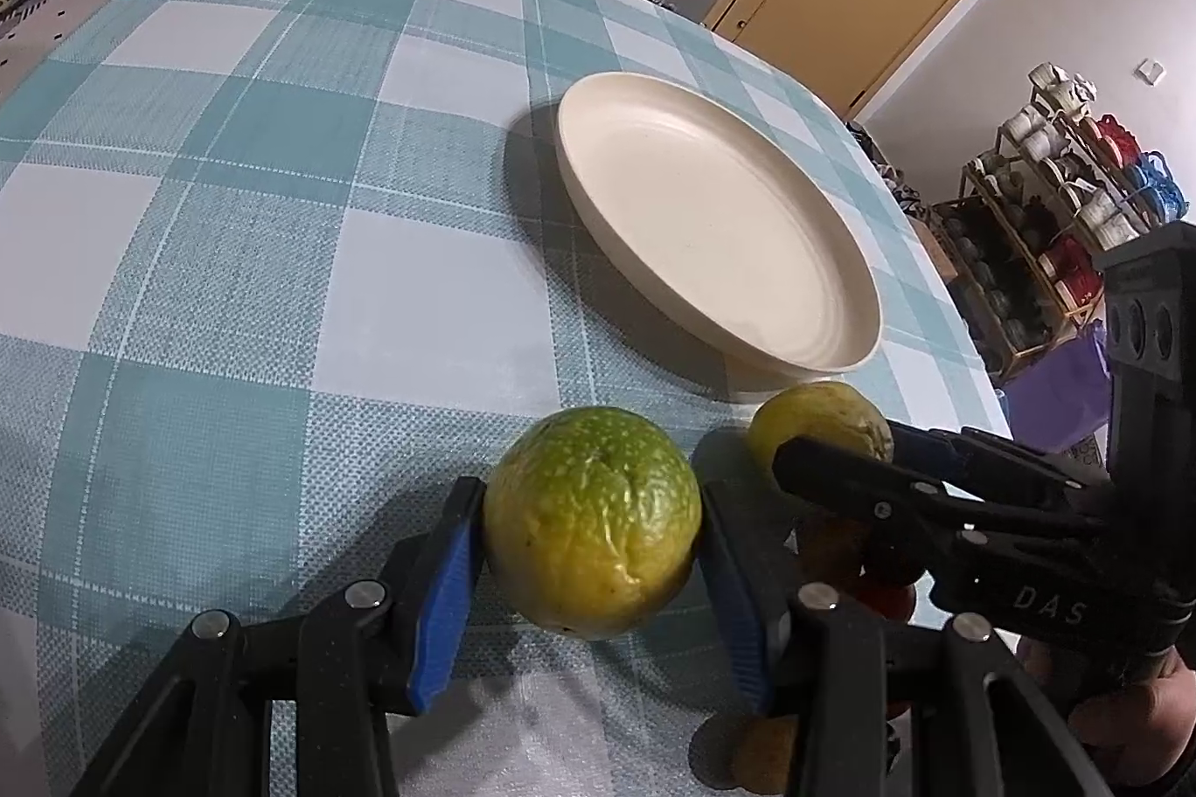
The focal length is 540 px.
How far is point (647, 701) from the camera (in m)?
0.131
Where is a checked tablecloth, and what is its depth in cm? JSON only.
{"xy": [195, 259], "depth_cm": 13.5}
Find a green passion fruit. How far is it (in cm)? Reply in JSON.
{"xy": [591, 518], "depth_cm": 9.5}
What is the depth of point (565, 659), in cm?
12.9
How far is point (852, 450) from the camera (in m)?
0.161
